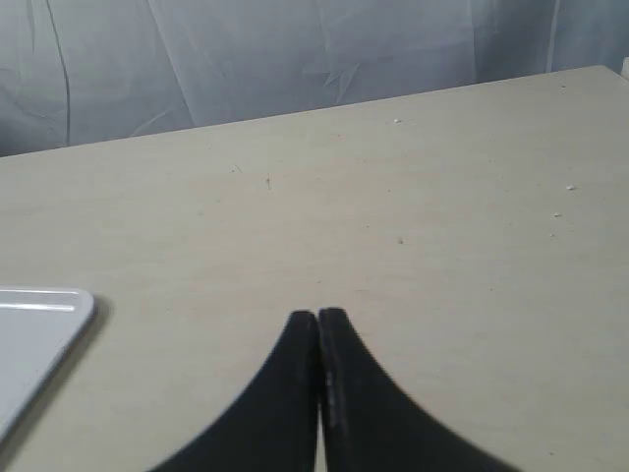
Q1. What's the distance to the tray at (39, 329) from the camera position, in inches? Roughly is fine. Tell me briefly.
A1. Estimated at 16 in.

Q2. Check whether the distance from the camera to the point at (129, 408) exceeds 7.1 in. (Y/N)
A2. Y

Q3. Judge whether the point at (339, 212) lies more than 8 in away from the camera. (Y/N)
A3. Y

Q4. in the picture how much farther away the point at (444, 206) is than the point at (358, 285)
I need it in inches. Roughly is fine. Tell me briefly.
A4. About 3 in.

